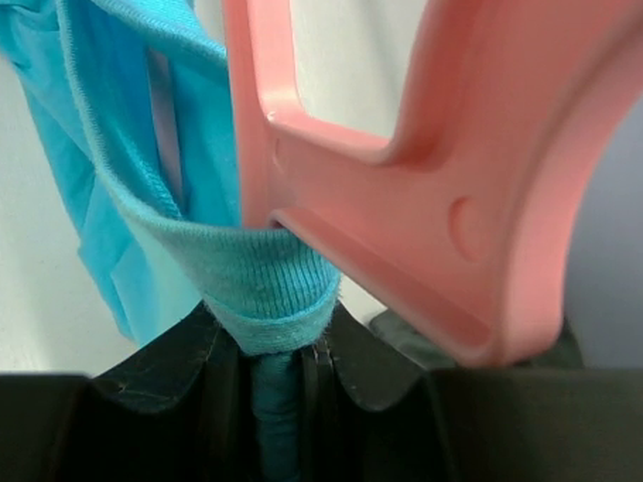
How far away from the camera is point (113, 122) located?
111mm

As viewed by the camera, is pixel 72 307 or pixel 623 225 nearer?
pixel 72 307

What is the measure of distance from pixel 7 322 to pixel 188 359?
0.309 meters

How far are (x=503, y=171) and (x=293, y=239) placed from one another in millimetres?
41

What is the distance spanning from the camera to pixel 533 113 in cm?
4.7

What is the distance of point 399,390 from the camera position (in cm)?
7.1

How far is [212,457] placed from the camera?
0.240ft

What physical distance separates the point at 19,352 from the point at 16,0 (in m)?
0.219

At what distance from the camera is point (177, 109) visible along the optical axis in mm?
121

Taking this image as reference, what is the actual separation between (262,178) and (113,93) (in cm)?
4.8

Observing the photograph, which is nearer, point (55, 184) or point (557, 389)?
point (557, 389)

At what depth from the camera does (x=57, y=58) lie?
1.054ft

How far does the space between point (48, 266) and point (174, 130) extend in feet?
0.905

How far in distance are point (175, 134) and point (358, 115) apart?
0.392m

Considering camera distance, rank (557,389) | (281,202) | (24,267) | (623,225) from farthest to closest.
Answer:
(623,225), (24,267), (281,202), (557,389)

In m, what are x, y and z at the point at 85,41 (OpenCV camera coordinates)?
(-0.050, -0.042, 0.111)

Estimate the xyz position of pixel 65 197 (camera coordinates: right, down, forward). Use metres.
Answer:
(-0.171, -0.029, 0.358)

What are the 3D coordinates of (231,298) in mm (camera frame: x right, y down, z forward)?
(-15, 9, 91)

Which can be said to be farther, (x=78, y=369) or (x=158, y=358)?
(x=78, y=369)

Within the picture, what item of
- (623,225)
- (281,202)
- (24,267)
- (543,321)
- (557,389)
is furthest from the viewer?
(623,225)

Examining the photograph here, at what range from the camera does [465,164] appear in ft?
0.179

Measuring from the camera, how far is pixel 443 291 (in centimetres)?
6.3

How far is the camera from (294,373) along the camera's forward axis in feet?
0.313
